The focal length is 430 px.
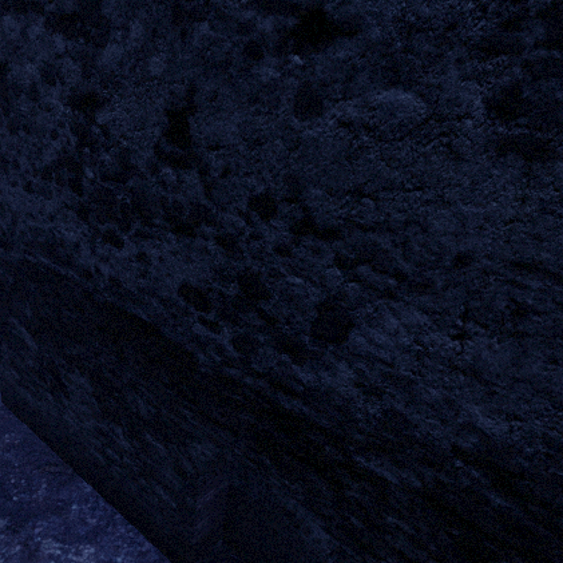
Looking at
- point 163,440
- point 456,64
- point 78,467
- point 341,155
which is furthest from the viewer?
point 78,467

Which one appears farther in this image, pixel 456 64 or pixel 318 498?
pixel 318 498

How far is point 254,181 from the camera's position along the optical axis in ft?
7.60

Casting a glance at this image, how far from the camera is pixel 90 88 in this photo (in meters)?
2.94

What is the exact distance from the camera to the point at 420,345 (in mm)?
2013

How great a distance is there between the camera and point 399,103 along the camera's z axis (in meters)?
1.83

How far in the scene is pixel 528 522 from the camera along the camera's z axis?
1.92 meters

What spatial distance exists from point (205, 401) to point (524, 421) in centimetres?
198

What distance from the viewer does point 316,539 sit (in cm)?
270

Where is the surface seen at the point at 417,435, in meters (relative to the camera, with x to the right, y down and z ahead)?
(0.67, 0.77, 2.13)

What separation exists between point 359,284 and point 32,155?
3095mm

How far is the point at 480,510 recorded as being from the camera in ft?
6.67

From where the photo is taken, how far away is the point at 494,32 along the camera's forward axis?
5.25 feet

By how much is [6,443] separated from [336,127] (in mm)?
5216

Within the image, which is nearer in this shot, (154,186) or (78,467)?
(154,186)

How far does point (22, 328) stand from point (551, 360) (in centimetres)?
479

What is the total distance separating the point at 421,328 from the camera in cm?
199

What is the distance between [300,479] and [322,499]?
178 millimetres

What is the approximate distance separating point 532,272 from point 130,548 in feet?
13.8

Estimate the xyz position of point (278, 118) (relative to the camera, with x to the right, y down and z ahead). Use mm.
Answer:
(-19, -794, 2150)

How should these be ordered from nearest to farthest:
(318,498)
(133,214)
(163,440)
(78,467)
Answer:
(318,498)
(133,214)
(163,440)
(78,467)

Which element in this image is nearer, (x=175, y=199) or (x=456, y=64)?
(x=456, y=64)

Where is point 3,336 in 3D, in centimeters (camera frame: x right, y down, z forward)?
(-331, 66, 488)
